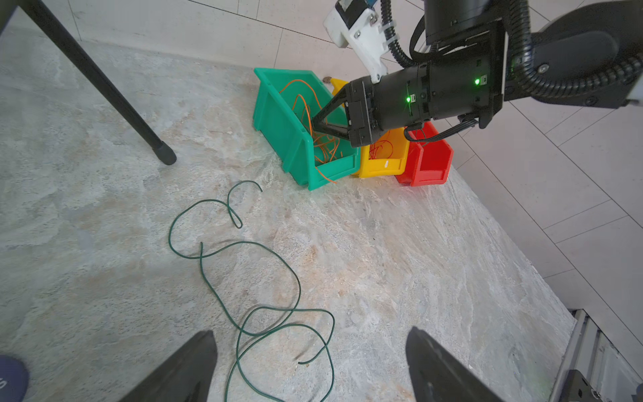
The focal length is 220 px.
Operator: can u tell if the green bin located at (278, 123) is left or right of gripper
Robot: That's left.
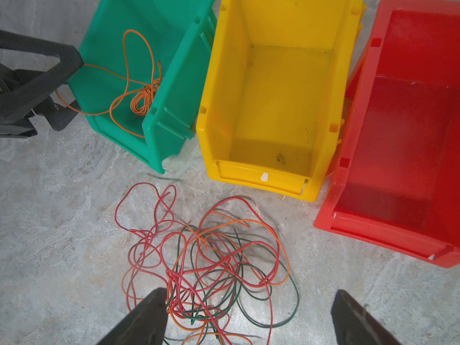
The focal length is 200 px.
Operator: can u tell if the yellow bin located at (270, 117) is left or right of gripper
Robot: That's right.
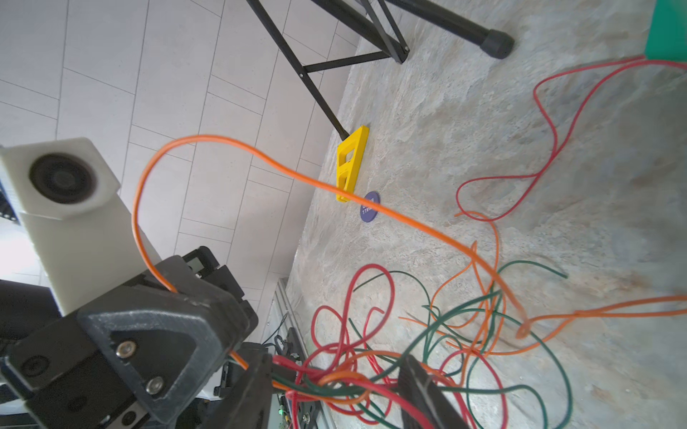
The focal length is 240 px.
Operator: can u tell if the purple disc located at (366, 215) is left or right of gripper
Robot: That's right.
